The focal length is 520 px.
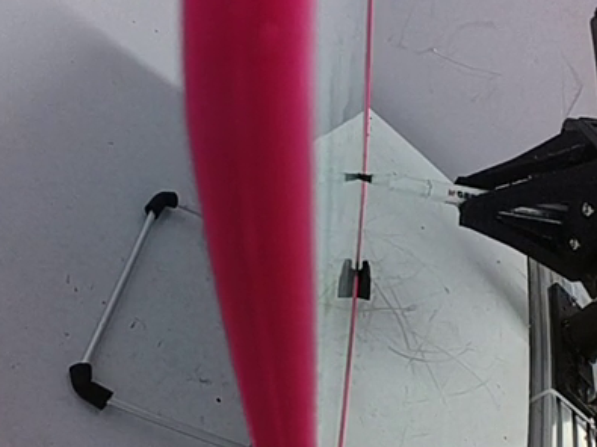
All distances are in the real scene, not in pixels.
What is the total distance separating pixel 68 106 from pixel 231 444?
0.261 m

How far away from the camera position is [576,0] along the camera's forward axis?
1.767 ft

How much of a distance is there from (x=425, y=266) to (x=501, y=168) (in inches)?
9.90

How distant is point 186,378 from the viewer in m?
0.268

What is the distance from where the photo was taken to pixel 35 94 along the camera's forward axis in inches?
13.15

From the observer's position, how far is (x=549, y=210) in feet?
0.782

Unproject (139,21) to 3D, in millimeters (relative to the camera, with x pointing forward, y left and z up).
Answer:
(476, 160, 204)

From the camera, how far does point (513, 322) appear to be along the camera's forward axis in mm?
527

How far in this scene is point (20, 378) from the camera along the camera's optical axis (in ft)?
0.699

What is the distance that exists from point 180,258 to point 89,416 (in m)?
0.124

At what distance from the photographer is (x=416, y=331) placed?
41.6cm

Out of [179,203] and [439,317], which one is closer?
[179,203]

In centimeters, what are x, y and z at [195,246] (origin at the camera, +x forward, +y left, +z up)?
(33.5, 6.8, -1.5)

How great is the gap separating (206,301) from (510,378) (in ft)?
1.034

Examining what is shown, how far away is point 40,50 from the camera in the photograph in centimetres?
36.6

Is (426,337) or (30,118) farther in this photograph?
(426,337)

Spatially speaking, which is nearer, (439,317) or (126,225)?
(126,225)

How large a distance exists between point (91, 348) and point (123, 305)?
1.36 inches

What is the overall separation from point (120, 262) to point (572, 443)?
17.32 inches

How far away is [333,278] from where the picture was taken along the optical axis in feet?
1.299

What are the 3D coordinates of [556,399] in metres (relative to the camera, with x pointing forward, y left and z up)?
(0.455, -0.261, -0.177)

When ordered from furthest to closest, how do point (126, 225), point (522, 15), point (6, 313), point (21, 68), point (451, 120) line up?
point (451, 120) → point (522, 15) → point (21, 68) → point (126, 225) → point (6, 313)

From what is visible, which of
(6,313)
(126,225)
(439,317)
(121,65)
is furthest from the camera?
(439,317)
